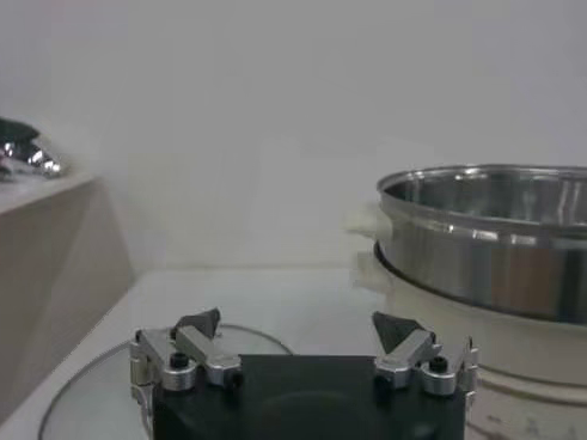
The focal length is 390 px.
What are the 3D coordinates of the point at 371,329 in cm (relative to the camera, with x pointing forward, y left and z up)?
(55.9, -11.0, -15.5)

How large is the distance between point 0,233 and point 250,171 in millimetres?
540

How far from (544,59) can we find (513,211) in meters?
0.31

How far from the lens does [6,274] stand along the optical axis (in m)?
0.82

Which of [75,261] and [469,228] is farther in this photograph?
[75,261]

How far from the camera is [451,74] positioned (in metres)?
0.66

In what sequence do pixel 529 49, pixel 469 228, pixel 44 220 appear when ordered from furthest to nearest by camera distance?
pixel 44 220, pixel 529 49, pixel 469 228

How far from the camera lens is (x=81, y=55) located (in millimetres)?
664

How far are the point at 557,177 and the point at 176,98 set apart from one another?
588 millimetres

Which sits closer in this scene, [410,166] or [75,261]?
[410,166]

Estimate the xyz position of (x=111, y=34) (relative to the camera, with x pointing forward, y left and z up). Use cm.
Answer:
(65.0, 30.6, 31.2)

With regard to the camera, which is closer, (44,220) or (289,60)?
(289,60)

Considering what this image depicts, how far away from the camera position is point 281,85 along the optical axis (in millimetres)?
672

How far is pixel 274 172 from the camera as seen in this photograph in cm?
72.8

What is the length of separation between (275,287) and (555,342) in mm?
458

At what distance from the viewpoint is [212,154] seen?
2.361 ft

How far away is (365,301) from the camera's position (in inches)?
24.83

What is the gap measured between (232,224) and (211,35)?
0.34 metres

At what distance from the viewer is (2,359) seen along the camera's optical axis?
88.9 centimetres

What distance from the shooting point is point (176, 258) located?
2.611ft

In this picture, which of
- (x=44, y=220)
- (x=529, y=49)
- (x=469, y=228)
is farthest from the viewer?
(x=44, y=220)

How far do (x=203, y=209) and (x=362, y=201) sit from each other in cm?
30.4

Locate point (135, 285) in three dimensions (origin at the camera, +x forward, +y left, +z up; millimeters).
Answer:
(721, 294, -121)
